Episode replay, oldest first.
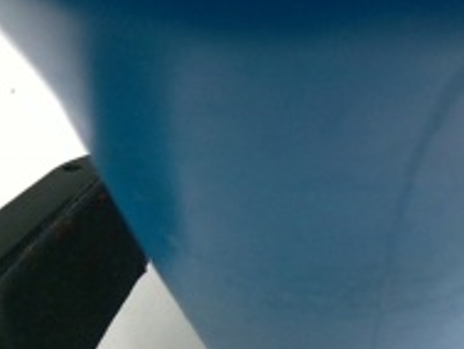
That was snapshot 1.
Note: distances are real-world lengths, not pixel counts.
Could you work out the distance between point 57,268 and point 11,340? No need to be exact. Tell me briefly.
Just about 1 cm.

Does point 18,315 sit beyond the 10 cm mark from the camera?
No

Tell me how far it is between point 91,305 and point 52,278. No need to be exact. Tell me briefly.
Straight line: 1 cm.

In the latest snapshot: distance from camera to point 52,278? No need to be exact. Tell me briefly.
About 8 cm.

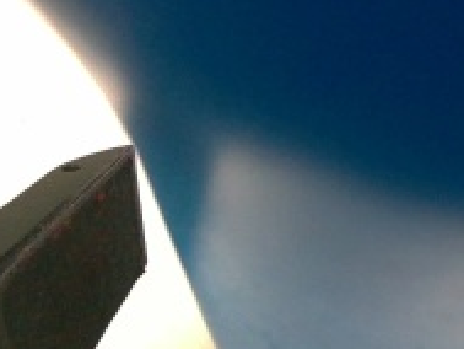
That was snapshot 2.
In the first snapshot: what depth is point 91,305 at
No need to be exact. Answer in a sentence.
I'd say 9 cm.

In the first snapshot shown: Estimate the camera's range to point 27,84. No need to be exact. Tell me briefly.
Estimated at 22 cm.

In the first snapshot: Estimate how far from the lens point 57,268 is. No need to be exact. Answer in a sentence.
Point 57,268 sits about 8 cm away.

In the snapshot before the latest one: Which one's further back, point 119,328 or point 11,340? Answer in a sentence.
My answer is point 119,328.

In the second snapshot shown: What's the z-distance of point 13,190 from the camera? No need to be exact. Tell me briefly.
About 20 cm from the camera.

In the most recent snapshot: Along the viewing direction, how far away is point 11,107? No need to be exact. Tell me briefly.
Depth: 22 cm.

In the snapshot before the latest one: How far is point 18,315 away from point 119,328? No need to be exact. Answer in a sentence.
I get 10 cm.

